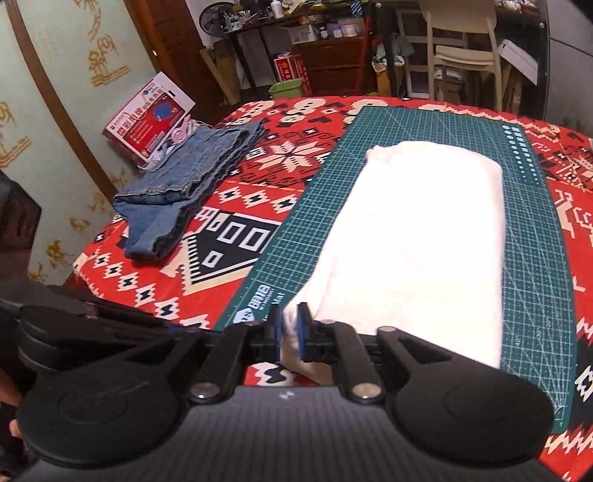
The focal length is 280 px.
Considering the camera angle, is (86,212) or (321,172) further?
(86,212)

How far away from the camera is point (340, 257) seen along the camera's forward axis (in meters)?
0.17

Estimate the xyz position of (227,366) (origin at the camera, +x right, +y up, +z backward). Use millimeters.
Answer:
(-15, -32, -64)

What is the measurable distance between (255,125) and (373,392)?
469 millimetres

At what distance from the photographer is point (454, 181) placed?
0.585 feet

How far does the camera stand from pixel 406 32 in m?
1.27

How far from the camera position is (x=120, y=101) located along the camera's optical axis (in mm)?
1257

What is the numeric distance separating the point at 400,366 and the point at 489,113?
51.9 centimetres

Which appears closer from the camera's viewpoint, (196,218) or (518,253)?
(518,253)

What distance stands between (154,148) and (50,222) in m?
0.73

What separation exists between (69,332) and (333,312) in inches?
5.12

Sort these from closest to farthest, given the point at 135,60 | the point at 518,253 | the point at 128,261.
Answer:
the point at 518,253
the point at 128,261
the point at 135,60

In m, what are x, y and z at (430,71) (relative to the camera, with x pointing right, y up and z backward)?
(0.656, 0.779, -0.944)

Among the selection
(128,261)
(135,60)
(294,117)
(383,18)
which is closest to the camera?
(128,261)

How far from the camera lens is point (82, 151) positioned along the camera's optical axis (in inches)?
44.75

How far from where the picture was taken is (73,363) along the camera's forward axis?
0.08m

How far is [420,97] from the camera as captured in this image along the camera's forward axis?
152.7cm

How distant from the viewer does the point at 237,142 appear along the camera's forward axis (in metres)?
0.42

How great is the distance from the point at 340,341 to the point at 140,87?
72.80 inches

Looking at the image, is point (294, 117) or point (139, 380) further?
point (294, 117)

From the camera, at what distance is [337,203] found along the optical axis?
11.36 inches

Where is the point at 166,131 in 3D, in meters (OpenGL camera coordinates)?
(-0.698, 0.654, -1.409)

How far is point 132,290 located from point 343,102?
19.45 inches
